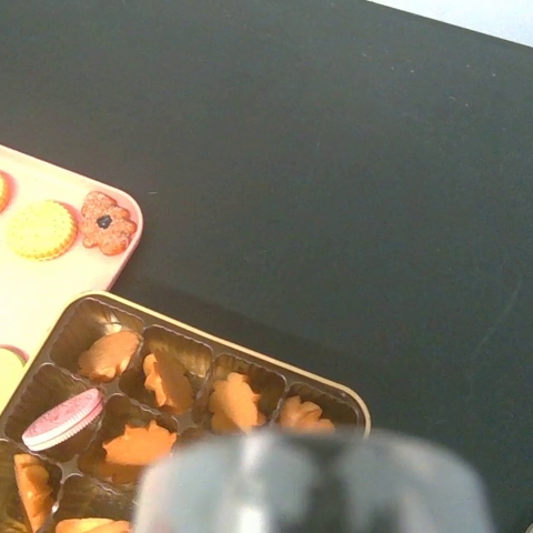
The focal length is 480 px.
distance from camera to the brown flower-shaped cookie near (109, 228) (inches): 14
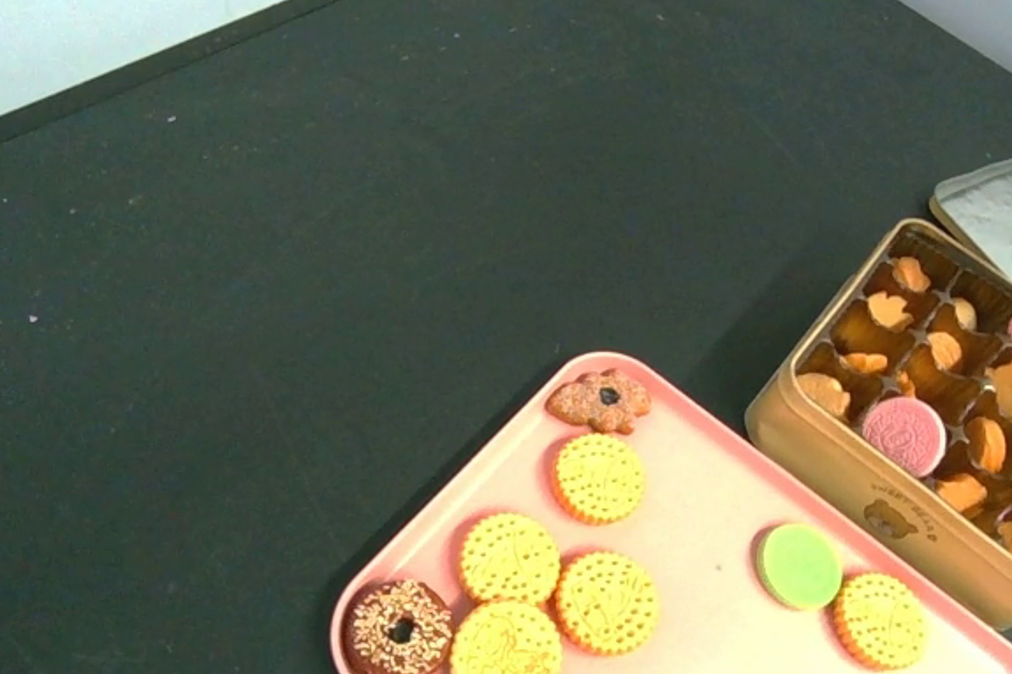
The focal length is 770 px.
distance from camera to the gold tin near (889, 500) (inches): 15
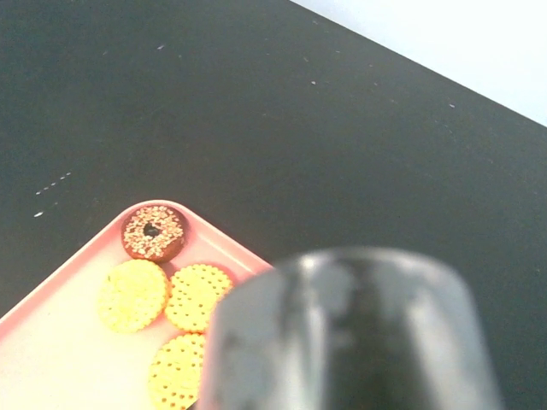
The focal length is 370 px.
distance from camera to the pink tray near (47, 362) (inches): 9
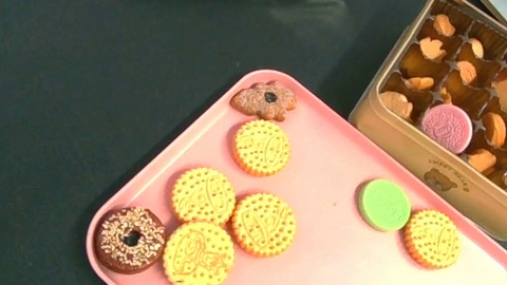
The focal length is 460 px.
distance from camera to the gold tin near (472, 189) (inches): 15
